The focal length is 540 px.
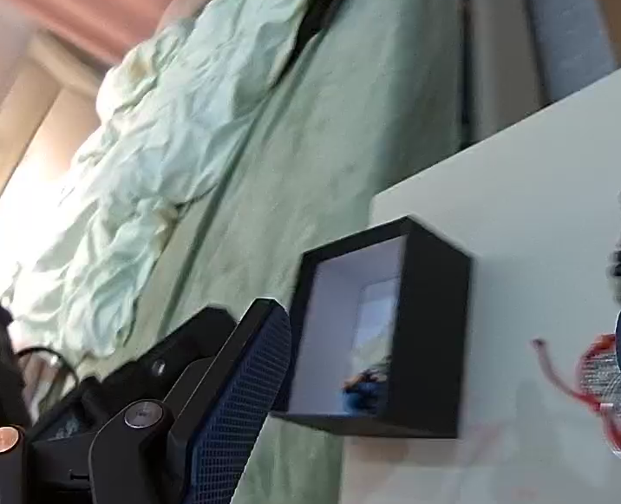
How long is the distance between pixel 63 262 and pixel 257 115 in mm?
803

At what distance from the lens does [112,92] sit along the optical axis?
61.97 inches

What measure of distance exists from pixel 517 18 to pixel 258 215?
627mm

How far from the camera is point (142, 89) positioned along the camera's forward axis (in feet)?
4.86

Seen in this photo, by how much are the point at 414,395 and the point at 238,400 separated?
181 mm

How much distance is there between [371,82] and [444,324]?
1.148ft

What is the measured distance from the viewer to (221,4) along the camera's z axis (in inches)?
48.58

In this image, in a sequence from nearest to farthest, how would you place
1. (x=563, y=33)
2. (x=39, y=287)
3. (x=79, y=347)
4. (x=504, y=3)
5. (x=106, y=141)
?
1. (x=504, y=3)
2. (x=563, y=33)
3. (x=79, y=347)
4. (x=39, y=287)
5. (x=106, y=141)

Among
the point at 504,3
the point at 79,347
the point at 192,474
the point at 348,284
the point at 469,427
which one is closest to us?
the point at 192,474

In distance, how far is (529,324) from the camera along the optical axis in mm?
262

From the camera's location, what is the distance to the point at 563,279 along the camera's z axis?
25.5 cm

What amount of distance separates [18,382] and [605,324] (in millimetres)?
295

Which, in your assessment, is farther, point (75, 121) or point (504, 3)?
point (75, 121)

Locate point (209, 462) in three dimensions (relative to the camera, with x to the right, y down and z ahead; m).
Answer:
(-0.017, 0.033, 0.080)

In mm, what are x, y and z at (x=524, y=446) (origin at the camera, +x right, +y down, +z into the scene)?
(98, 99, 236)

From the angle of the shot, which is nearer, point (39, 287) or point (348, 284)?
point (348, 284)

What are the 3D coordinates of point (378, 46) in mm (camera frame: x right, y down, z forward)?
(74, -238, 587)

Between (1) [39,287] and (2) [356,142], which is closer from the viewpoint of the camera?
(2) [356,142]

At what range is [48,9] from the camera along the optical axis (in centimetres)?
201.4

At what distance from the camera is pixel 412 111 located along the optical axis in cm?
52.3

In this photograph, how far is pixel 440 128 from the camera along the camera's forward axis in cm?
54.7

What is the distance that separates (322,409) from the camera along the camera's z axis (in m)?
0.34

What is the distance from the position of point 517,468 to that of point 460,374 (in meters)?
0.07
